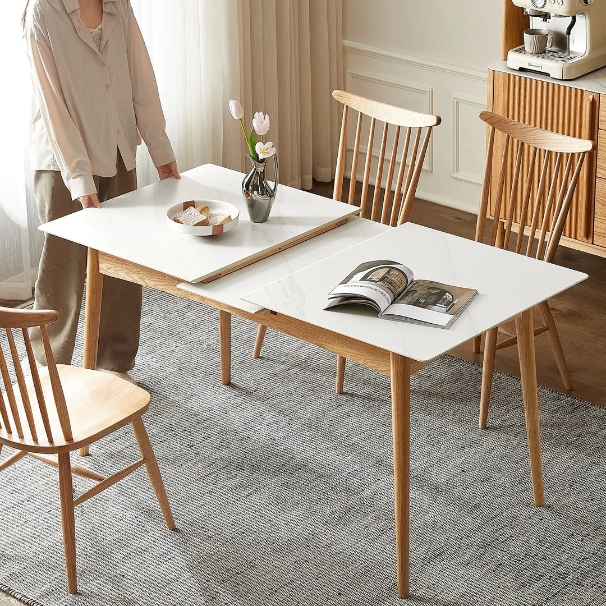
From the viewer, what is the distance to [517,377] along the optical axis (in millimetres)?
5741

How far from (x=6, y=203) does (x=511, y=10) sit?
2.22 meters

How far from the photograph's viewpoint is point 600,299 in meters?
6.61

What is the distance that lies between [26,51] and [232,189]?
78cm

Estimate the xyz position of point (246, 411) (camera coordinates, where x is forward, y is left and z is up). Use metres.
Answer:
(5.50, 0.19, -0.37)

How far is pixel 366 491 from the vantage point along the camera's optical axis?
480 centimetres

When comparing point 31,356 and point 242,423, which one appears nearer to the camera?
point 31,356

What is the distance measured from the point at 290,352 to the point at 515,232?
1.67m

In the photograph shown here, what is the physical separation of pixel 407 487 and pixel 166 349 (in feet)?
7.89

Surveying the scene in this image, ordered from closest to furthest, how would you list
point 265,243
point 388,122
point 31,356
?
point 31,356 < point 265,243 < point 388,122

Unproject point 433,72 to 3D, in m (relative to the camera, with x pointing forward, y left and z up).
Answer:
(7.99, -0.65, 1.15)

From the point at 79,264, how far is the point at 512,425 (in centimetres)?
156

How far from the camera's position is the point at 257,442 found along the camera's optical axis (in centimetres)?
521

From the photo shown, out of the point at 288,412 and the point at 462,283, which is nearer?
the point at 462,283

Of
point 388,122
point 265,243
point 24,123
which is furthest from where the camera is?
point 24,123

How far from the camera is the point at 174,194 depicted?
5035mm

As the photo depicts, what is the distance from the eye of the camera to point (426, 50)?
801 centimetres

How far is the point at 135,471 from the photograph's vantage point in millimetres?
5032

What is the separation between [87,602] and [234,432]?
1.28 metres

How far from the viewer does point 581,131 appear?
20.6 ft

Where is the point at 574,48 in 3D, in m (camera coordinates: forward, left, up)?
(6.43, -1.09, 1.02)

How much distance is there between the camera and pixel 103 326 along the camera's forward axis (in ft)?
18.4

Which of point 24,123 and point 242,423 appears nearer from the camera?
point 242,423
